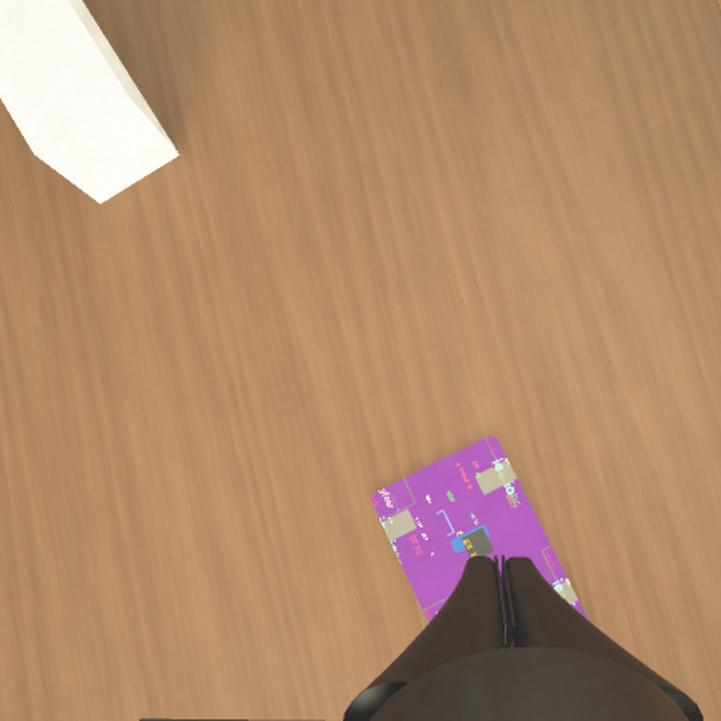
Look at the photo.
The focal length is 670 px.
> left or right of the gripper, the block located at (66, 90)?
My answer: left.
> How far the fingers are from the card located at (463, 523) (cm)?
My estimate: 9.7 cm.
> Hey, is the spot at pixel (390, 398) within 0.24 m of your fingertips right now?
yep
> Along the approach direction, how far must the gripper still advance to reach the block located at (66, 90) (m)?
Around 0.122 m forward.
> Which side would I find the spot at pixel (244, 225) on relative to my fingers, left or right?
Left.
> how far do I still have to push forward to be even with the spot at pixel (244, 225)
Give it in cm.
Close to 14.5 cm.
